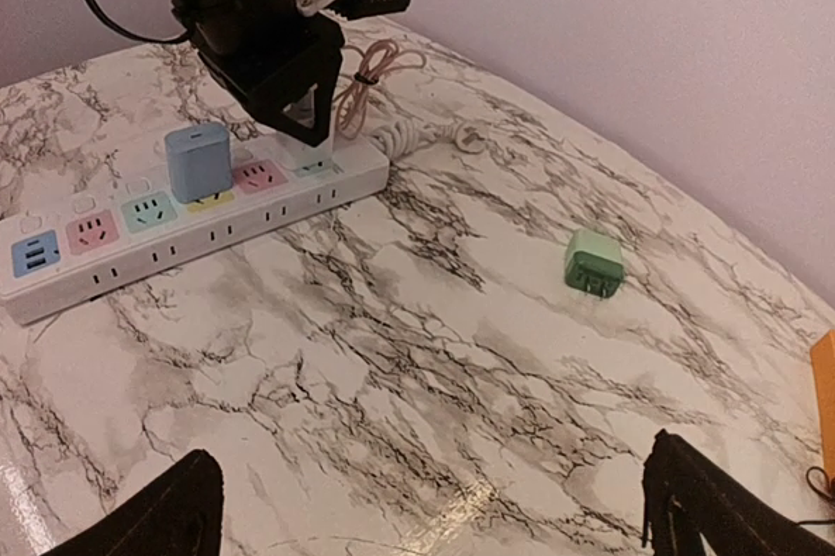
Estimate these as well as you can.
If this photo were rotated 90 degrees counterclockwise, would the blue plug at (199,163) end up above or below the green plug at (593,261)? below
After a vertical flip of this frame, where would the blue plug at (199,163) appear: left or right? left
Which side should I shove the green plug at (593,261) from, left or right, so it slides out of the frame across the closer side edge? left
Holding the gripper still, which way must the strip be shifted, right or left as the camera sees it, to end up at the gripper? right
